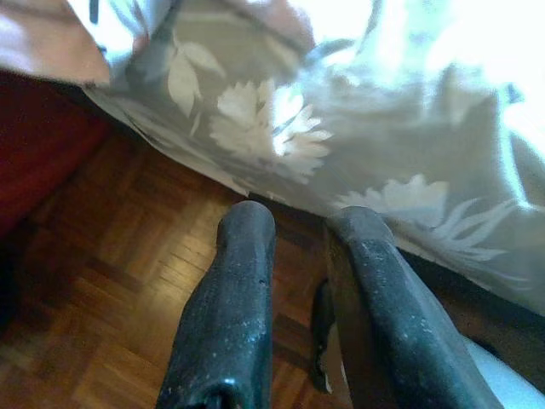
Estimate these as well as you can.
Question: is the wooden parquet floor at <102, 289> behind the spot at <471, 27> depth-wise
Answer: yes

